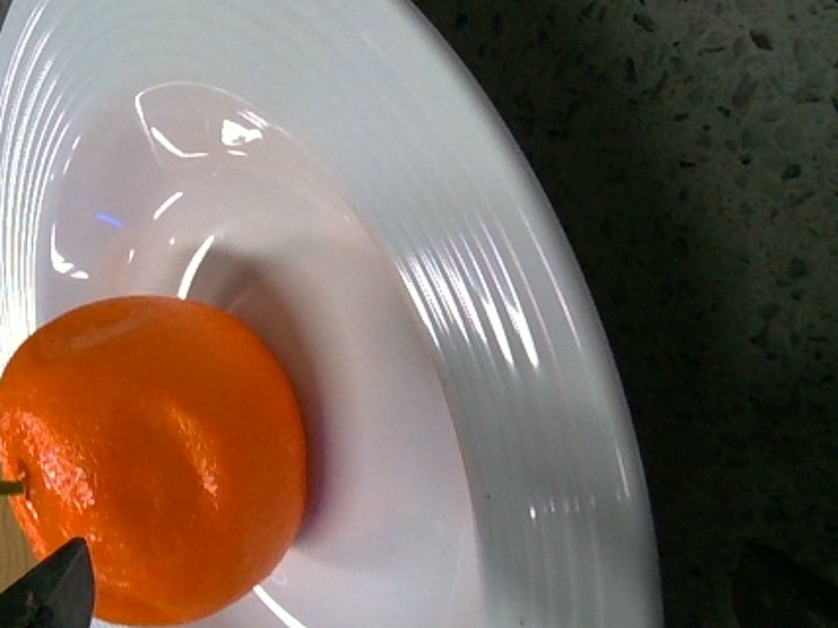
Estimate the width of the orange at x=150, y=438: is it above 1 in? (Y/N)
Y
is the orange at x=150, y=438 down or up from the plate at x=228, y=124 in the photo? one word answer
down
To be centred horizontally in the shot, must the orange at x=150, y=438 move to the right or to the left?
right
